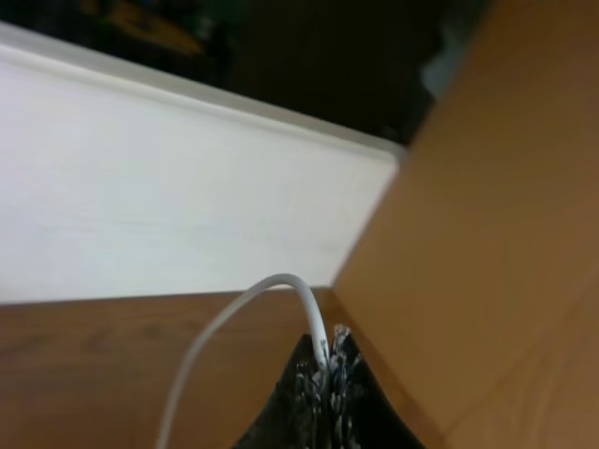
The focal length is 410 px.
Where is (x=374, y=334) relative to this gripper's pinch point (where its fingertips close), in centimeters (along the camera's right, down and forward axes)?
(16.5, 21.2, 80.2)

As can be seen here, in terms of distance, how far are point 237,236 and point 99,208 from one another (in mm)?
244

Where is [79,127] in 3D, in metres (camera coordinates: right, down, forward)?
(-0.265, -0.117, 0.496)

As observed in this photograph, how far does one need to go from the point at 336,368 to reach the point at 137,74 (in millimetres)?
523

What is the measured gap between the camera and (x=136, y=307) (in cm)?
70.2

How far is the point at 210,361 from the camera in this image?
2.215ft

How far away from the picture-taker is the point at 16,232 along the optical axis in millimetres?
537

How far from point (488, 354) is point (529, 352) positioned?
0.07 m

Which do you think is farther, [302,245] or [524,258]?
[302,245]

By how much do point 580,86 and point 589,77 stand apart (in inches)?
0.60

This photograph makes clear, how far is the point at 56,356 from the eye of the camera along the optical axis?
572mm

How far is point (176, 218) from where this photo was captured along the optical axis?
0.65 meters

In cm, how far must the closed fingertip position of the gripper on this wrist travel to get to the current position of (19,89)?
49.7

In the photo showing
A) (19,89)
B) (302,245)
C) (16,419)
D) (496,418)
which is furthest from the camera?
(302,245)

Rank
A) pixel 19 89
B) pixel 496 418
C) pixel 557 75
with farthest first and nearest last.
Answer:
pixel 496 418
pixel 557 75
pixel 19 89

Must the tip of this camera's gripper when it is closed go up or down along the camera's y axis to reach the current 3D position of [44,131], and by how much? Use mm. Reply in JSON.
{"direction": "up", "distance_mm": 143}

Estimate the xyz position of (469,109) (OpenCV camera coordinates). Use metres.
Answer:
(0.314, -0.213, 0.731)

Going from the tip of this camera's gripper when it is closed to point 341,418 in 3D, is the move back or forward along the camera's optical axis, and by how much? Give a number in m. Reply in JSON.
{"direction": "back", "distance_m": 0.032}

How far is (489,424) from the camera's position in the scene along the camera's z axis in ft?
2.27

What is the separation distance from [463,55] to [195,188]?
0.55 meters

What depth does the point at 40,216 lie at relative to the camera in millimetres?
540

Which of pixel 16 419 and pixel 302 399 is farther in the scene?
pixel 16 419

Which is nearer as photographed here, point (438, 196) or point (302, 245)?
point (438, 196)

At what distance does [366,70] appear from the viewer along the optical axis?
78.8 centimetres

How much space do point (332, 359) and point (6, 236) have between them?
59.3 cm

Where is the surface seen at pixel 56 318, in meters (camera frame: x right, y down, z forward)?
(-0.364, 0.142, 0.620)

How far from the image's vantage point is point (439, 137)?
78.1 cm
